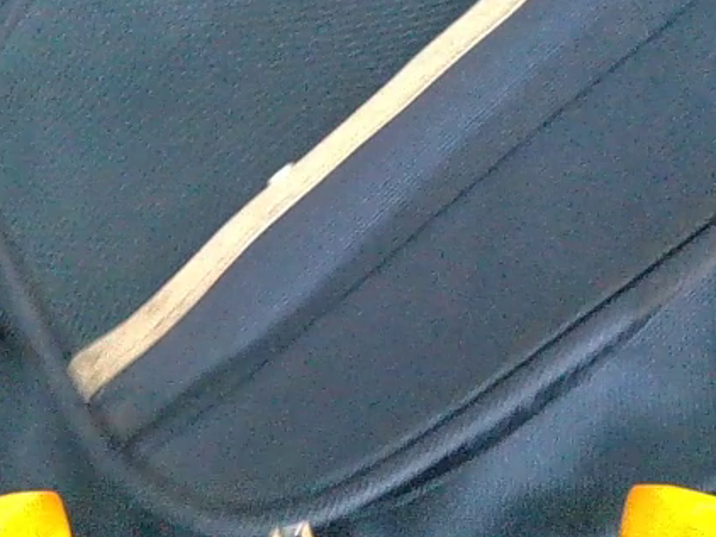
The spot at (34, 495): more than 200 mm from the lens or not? no
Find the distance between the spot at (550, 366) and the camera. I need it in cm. approx. 10.5 cm
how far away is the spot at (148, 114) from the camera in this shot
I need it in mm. approx. 151 mm
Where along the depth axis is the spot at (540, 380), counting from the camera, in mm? approx. 106 mm
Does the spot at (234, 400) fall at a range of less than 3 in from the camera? no
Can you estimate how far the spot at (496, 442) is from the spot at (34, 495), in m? approx. 0.081 m
